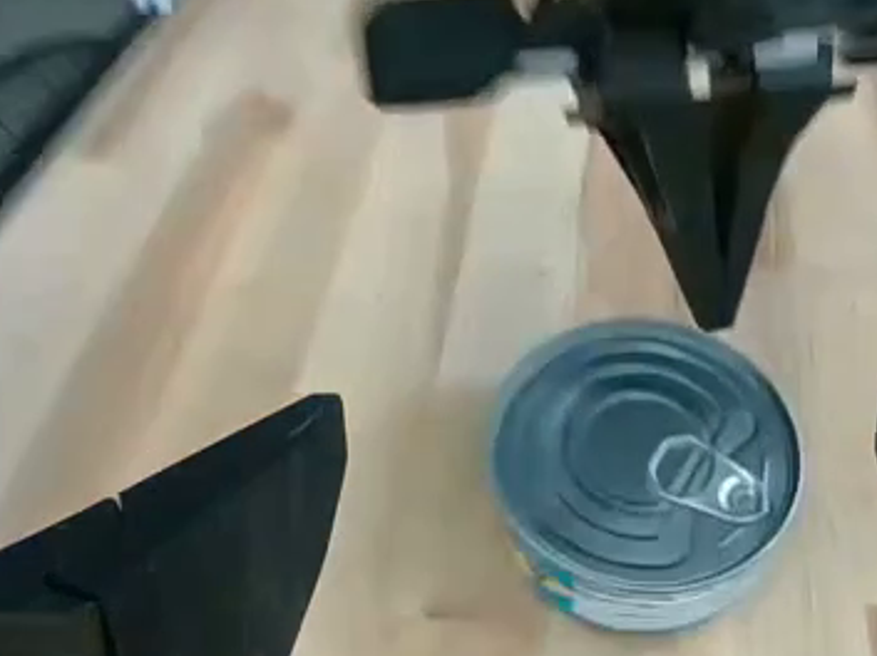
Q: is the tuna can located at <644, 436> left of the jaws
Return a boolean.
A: False
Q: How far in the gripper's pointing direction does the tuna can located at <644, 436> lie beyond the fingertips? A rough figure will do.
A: 10 cm.
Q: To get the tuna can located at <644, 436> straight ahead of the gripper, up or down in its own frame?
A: Down.
